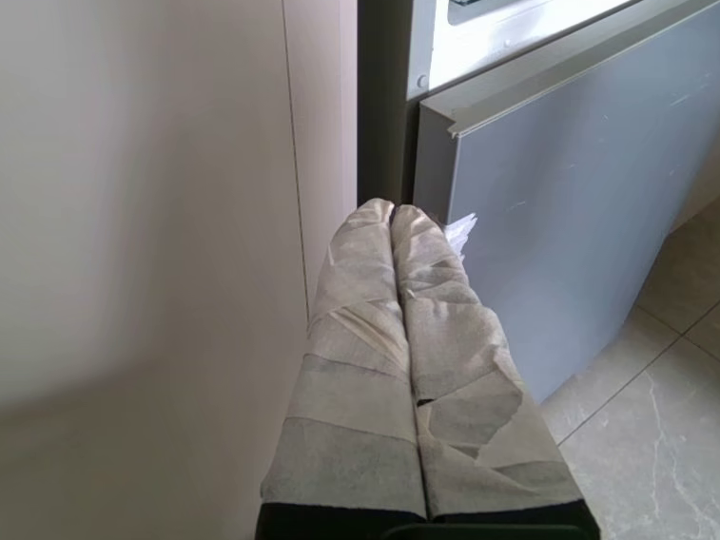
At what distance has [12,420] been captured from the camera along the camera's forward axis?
1.543 ft

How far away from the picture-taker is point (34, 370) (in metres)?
0.456

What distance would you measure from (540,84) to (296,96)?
22.8 cm

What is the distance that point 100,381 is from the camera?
1.674 feet

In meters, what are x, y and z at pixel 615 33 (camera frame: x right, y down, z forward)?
(0.255, -0.237, 0.628)

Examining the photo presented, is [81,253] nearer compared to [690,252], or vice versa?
[81,253]

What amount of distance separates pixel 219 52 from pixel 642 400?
113.8 centimetres

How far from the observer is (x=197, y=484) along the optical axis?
71.0 cm

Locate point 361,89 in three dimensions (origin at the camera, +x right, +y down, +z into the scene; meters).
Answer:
(0.001, -0.164, 0.561)

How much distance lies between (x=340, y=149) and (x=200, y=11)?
7.70 inches

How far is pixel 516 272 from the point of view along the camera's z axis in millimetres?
739

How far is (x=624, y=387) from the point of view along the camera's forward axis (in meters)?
1.274

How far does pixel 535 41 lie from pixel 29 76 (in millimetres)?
462

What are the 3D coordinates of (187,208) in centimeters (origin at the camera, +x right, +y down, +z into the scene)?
(-13.1, -4.7, 46.7)

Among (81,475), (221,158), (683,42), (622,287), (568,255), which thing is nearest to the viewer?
(221,158)

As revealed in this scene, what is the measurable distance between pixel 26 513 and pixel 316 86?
0.449 m

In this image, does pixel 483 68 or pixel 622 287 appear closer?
pixel 483 68

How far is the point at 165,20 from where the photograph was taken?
14.57 inches

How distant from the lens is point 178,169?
44.1cm

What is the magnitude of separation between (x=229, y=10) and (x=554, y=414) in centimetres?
104.7

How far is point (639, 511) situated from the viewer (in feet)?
3.623

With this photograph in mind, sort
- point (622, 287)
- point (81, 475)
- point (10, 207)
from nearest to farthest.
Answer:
point (10, 207) < point (81, 475) < point (622, 287)
